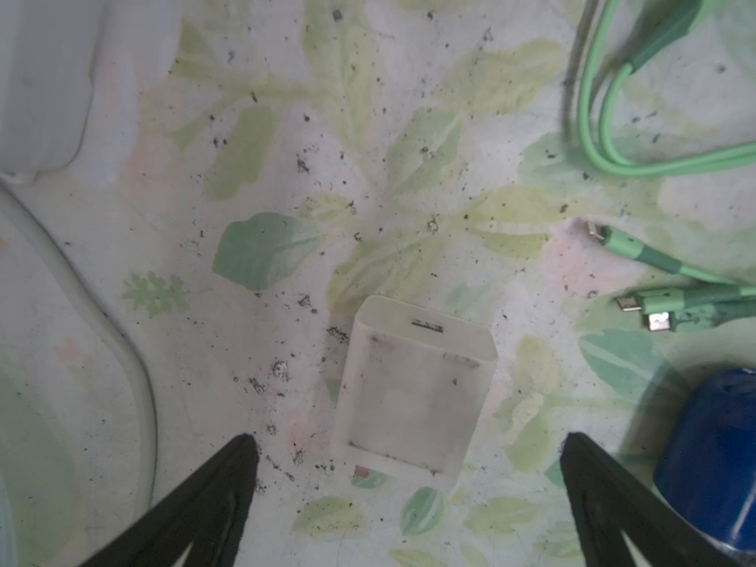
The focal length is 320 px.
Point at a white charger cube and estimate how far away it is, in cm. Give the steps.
Location: (421, 363)
Edges: (343, 373), (480, 412)
Size in the image = √((480 - 343)² + (412 - 373)²) = 142 px
Physical size ≈ 5.1 cm
Depth = focal length × physical size / size in the image = 320 × 5.1 / 142 = 11.5 cm
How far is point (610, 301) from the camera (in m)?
0.129
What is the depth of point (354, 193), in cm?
13.0
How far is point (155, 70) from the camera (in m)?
0.128
